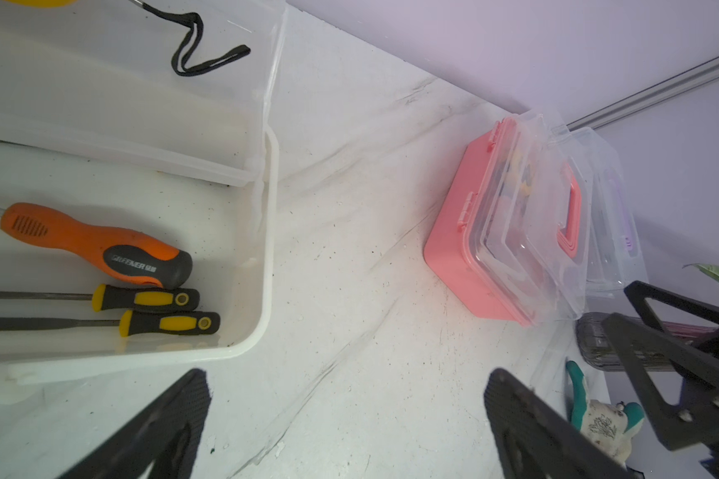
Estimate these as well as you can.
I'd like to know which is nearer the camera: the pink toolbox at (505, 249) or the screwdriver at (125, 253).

the screwdriver

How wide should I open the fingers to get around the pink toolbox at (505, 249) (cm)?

22.2 cm

